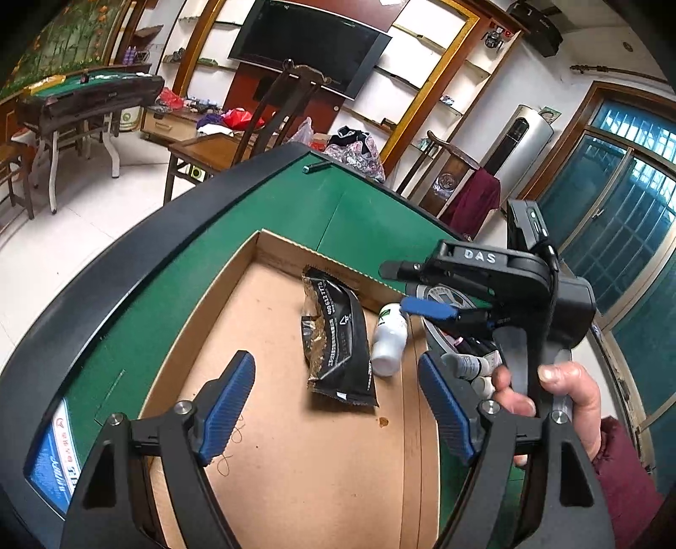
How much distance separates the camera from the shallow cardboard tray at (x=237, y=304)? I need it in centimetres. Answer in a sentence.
The distance from the camera to the shallow cardboard tray at (x=237, y=304) is 21.6 cm.

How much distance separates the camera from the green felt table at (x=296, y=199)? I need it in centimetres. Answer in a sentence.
The distance from the camera to the green felt table at (x=296, y=199) is 40.9 cm.

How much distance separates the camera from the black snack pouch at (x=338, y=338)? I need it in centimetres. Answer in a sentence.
The distance from the camera to the black snack pouch at (x=338, y=338) is 20.1 cm.

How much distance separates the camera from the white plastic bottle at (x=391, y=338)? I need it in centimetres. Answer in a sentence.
The distance from the camera to the white plastic bottle at (x=391, y=338) is 23.2 cm.

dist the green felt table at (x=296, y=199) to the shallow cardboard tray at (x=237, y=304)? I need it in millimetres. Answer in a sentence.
The estimated distance from the shallow cardboard tray at (x=237, y=304) to the green felt table at (x=296, y=199) is 250 mm.

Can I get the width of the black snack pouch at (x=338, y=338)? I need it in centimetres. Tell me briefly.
The black snack pouch at (x=338, y=338) measures 5.5 cm across.

